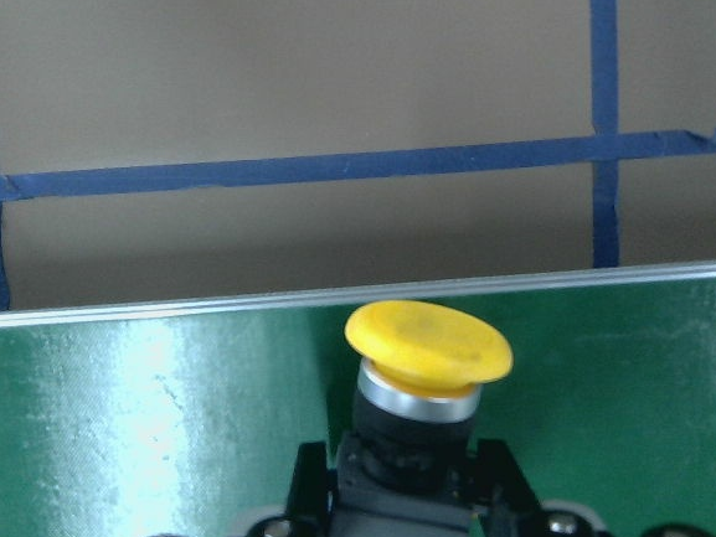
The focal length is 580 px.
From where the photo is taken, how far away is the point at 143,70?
225 millimetres

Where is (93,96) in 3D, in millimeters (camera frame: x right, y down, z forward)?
(-104, -68, 227)

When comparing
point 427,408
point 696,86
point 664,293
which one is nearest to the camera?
point 427,408

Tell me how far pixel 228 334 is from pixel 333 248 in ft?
0.248

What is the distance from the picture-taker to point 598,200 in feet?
0.739

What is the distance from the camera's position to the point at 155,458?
171mm

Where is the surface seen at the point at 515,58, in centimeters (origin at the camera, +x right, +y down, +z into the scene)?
(6.0, -8.0, 22.1)

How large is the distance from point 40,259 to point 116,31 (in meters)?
0.096

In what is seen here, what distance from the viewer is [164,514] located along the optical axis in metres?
0.173

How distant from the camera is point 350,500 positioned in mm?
136

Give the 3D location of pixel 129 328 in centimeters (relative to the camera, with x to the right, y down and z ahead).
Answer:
(-6.6, 1.7, 16.6)

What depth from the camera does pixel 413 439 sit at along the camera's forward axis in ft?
0.447

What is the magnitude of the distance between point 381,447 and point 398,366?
20mm

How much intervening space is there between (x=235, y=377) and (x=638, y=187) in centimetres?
16.8

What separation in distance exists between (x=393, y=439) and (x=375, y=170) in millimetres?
119

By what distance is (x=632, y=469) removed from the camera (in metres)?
0.165

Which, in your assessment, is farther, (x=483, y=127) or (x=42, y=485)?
(x=483, y=127)

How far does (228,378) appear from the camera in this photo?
0.166 metres

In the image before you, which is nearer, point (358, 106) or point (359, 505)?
point (359, 505)

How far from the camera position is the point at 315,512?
0.402ft

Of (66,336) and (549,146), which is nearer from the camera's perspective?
(66,336)

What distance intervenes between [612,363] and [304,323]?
8.8cm

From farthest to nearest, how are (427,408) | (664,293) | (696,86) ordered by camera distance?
(696,86) → (664,293) → (427,408)
